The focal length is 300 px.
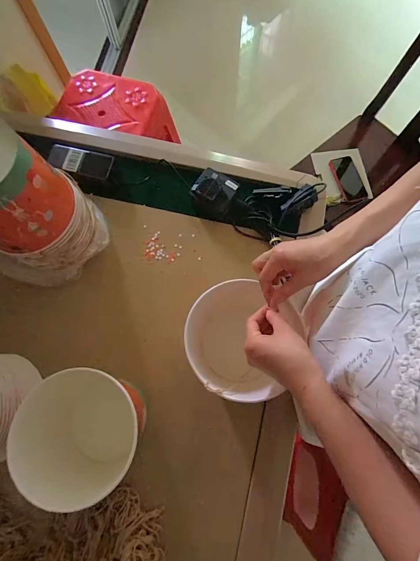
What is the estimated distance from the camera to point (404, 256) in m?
0.26

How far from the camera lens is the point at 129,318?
0.57 meters

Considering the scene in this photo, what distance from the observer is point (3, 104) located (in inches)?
38.23

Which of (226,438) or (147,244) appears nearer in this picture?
(226,438)

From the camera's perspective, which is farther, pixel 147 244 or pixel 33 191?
pixel 147 244

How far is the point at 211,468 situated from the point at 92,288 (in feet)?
1.23

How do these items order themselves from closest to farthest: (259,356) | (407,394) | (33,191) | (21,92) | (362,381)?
(407,394) < (362,381) < (259,356) < (33,191) < (21,92)

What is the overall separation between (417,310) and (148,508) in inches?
18.65

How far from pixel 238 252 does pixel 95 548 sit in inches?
20.23

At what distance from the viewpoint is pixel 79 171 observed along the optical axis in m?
0.60

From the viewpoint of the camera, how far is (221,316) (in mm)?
519

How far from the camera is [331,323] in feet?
1.15

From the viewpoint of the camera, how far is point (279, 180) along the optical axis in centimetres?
61.2

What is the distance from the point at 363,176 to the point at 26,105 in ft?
3.75

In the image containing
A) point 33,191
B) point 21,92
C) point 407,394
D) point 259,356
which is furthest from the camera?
point 21,92

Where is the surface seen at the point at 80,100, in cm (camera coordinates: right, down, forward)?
(-39.1, -54.4, 90.2)

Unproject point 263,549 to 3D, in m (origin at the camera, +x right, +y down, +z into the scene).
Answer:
(0.081, 0.407, 0.452)

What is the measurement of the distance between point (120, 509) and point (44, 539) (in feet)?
0.39

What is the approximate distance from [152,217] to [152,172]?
10.0 centimetres

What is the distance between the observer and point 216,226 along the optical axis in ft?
1.96

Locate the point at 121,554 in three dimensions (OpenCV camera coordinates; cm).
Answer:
(-12.4, 38.6, 42.3)

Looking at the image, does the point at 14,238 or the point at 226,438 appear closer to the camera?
the point at 14,238

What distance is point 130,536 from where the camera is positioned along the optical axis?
1.430 feet
